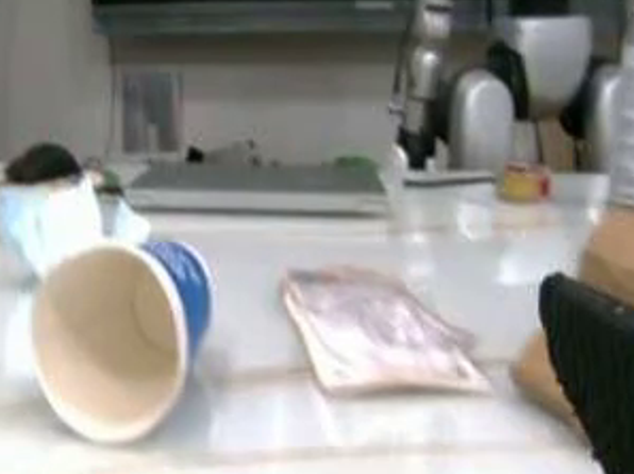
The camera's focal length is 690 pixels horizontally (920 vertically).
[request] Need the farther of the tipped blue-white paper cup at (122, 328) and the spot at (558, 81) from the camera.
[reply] The spot at (558, 81).
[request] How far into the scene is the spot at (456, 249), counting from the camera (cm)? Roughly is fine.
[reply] 65 centimeters.
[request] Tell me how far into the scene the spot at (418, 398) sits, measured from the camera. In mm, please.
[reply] 407 millimeters.
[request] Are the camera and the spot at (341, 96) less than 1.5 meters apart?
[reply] No.
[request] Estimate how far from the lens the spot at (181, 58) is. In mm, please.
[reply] 2572 millimeters.
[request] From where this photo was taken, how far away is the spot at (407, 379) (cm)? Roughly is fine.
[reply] 42 centimeters.
